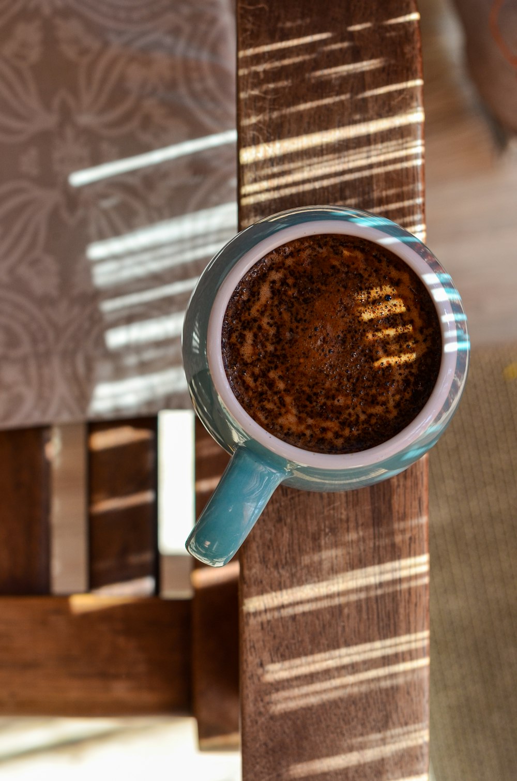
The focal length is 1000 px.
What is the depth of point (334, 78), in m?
0.391
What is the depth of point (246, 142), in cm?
39.3
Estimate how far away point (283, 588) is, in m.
0.388
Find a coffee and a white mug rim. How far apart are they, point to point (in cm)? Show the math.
Coffee: pixel (331, 344), depth ≈ 33.7 cm
White mug rim: pixel (333, 457), depth ≈ 32.1 cm
Gap in the image plane ≈ 3.7 cm
Depth gap = 33.7 − 32.1 = 1.6 cm
Distance = √(gap in the image plane² + depth gap²) = √(3.7² + 1.6²) = 4.0 cm
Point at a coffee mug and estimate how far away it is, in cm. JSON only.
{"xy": [270, 449], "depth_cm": 32.1}
